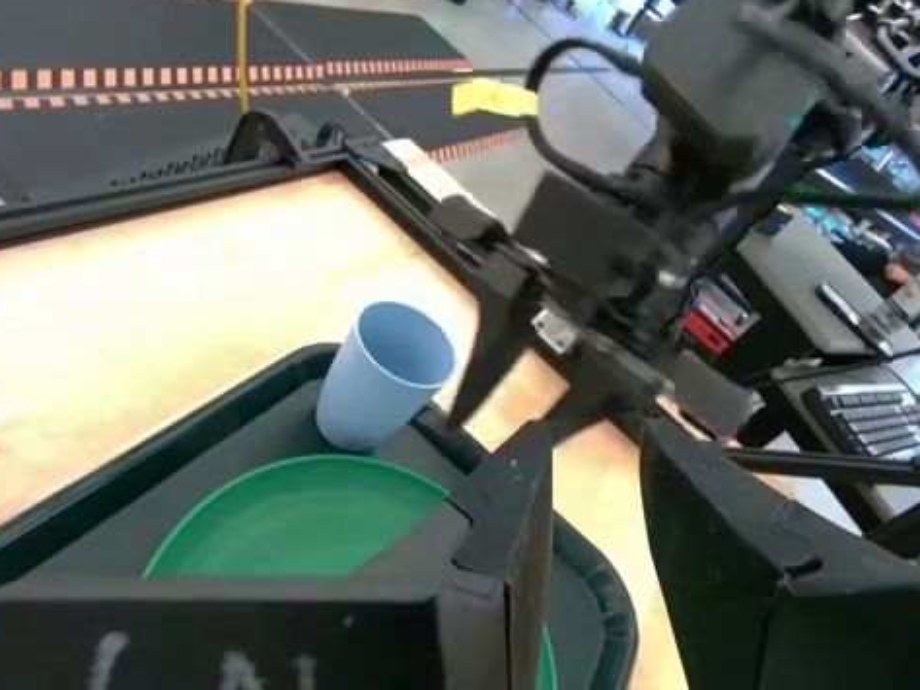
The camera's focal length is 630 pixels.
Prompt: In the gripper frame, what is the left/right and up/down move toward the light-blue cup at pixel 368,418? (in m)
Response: 0.130 m to the left, then 0.141 m down

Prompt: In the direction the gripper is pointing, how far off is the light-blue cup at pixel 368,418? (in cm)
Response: About 29.7 cm

